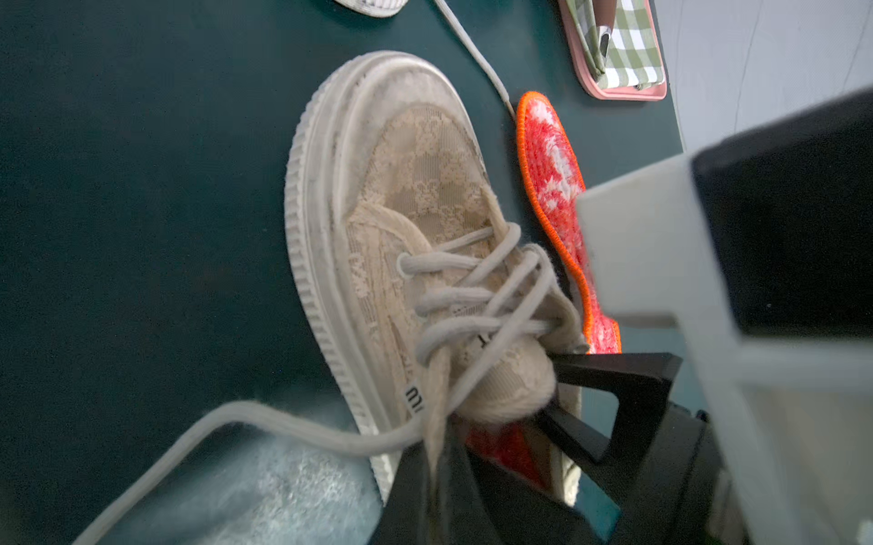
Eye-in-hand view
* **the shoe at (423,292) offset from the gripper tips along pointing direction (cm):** 3.6
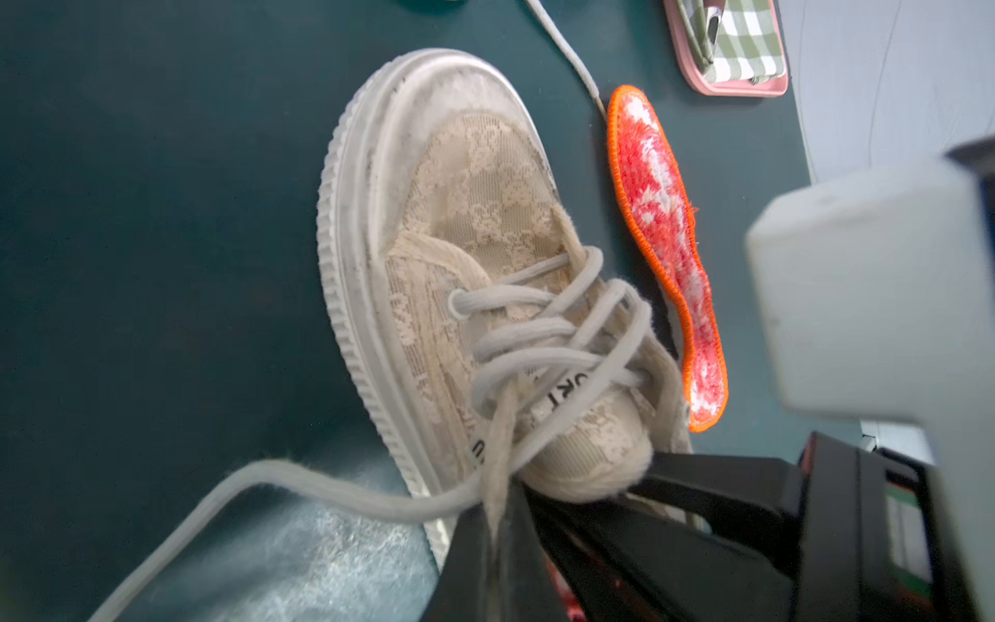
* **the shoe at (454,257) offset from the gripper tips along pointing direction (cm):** 5.6
